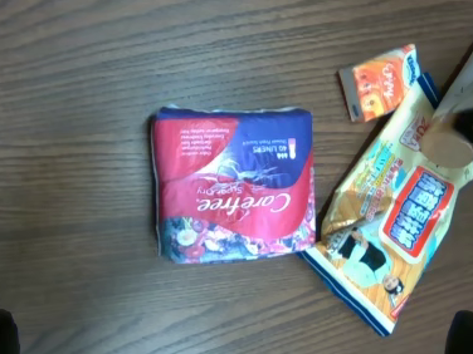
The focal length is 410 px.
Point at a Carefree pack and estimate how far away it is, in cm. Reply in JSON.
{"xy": [233, 187], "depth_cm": 31.9}
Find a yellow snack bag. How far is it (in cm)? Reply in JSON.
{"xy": [399, 214], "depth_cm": 39.1}
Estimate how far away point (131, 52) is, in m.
0.349
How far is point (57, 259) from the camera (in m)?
0.346
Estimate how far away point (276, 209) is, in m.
0.330
